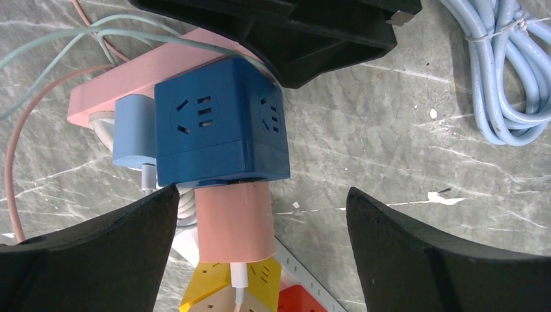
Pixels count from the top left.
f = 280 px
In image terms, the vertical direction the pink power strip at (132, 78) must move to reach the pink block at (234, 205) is down.
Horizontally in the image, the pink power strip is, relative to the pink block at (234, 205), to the left.
